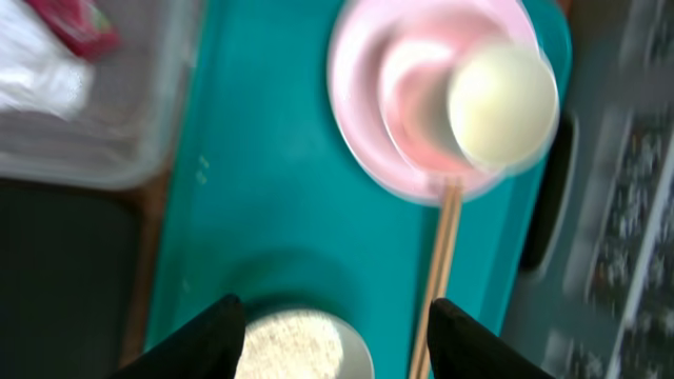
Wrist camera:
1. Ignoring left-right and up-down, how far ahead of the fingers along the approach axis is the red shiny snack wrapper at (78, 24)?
roughly 5.8 in
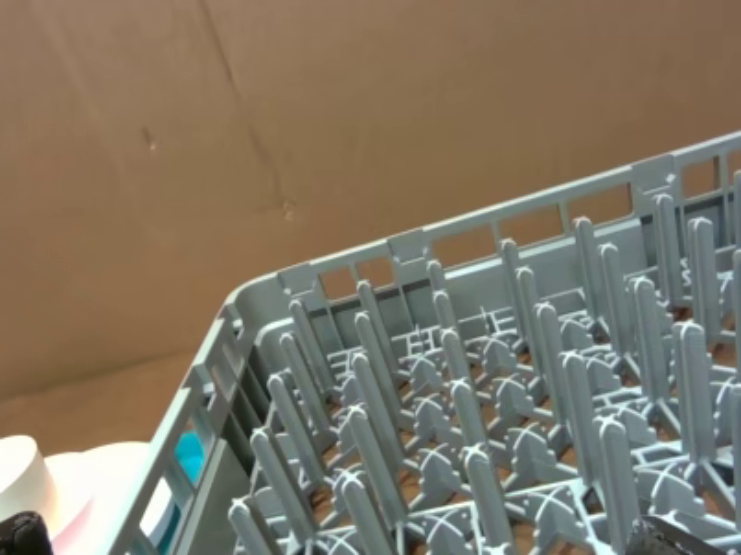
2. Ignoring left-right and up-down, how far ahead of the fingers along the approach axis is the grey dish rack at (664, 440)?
roughly 8.0 in
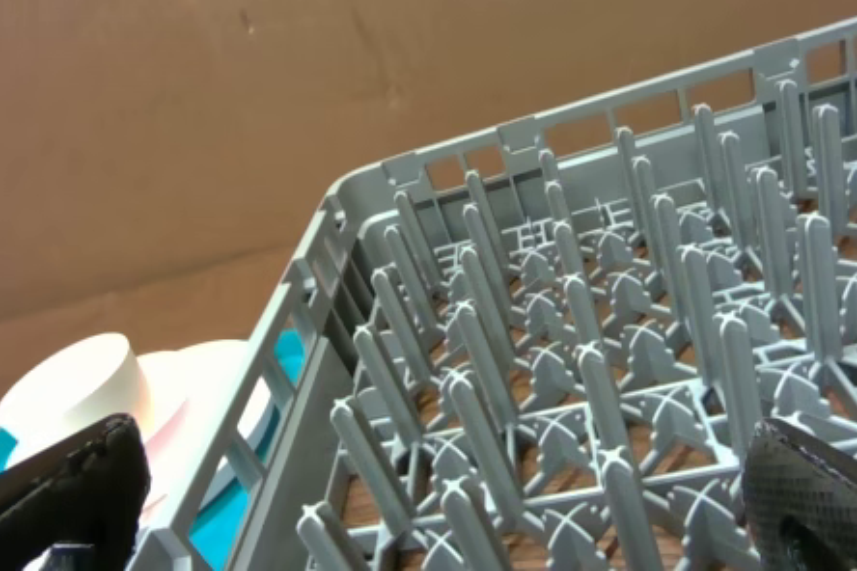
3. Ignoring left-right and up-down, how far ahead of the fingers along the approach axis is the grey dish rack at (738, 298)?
roughly 9.2 in
